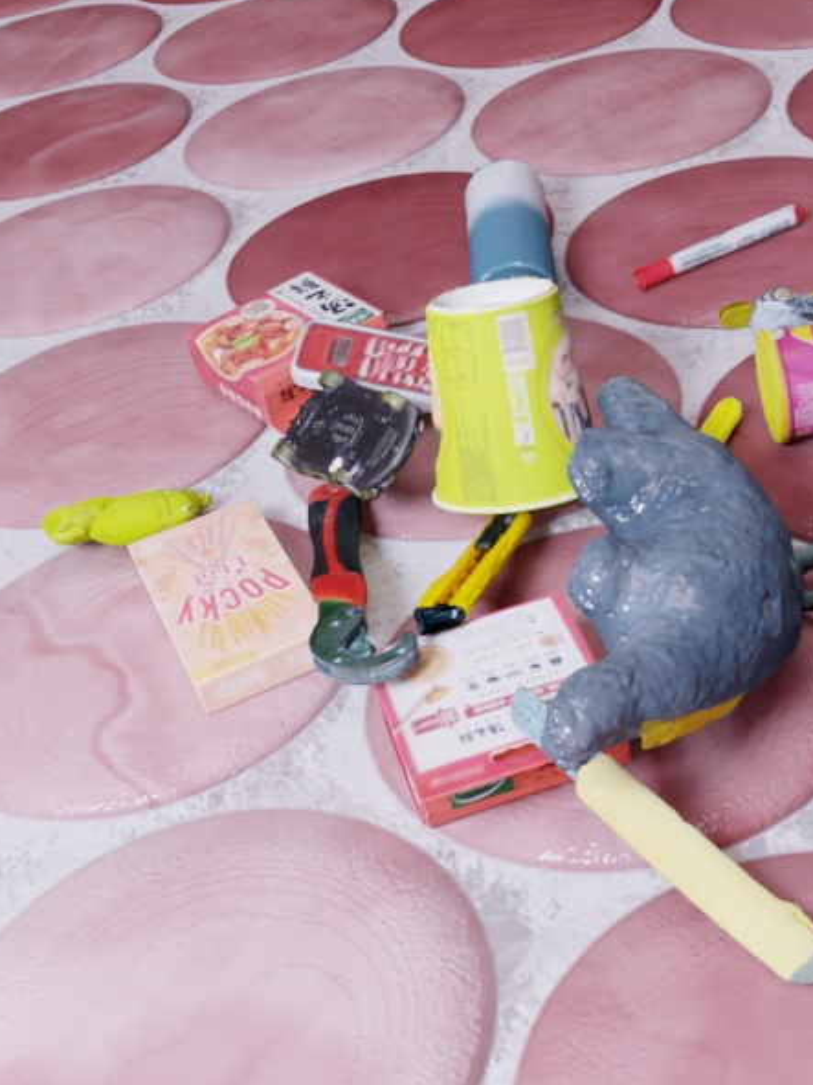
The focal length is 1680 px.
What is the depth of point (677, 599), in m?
0.835
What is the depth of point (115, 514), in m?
1.065
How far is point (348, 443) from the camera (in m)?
1.049
